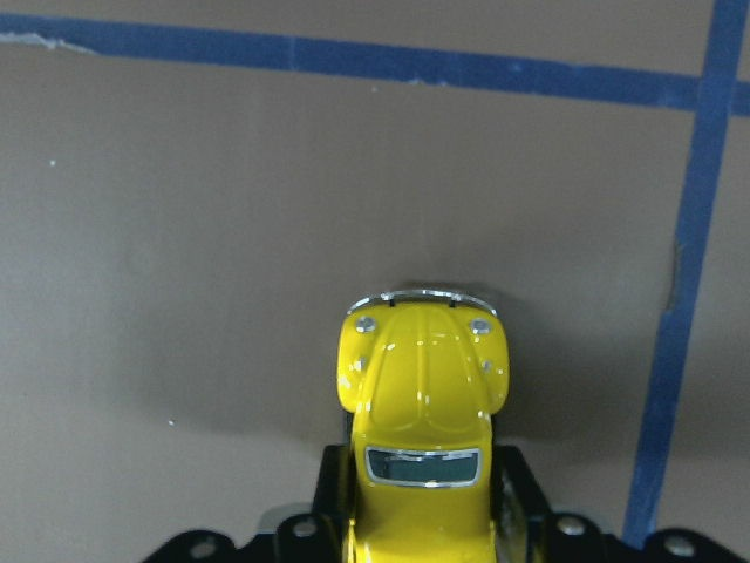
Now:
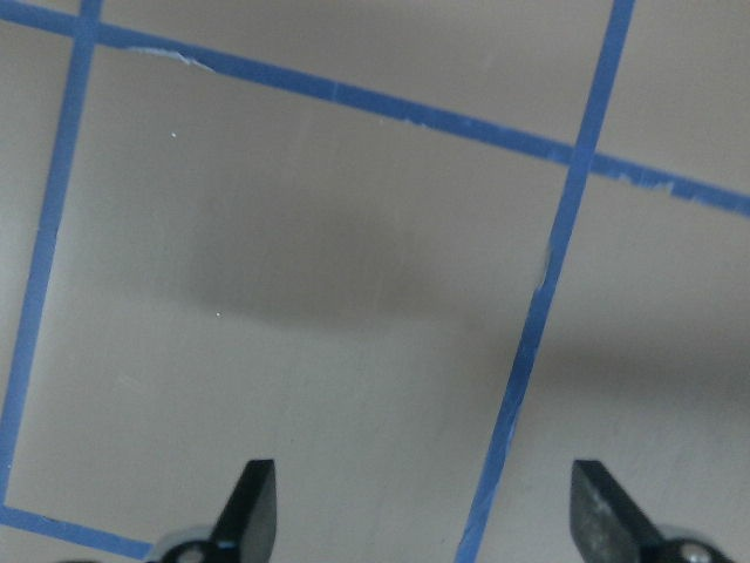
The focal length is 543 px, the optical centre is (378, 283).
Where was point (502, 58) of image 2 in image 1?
out of view
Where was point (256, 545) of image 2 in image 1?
on the gripper
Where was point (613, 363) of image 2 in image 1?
out of view
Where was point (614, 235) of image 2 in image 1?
out of view
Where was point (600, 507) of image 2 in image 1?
on the gripper
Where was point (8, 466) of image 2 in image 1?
out of view
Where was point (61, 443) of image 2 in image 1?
out of view
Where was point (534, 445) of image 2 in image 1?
out of view
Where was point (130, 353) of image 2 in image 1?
out of view
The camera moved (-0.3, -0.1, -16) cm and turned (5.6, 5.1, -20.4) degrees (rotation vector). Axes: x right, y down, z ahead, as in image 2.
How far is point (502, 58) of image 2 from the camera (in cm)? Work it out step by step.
Match in image 1: out of view, so can't triangulate
Estimated depth: about 26.0 cm
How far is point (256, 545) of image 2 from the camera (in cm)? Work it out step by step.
Match in image 1: it moves with the camera, so can't triangulate
Estimated depth: about 12.5 cm
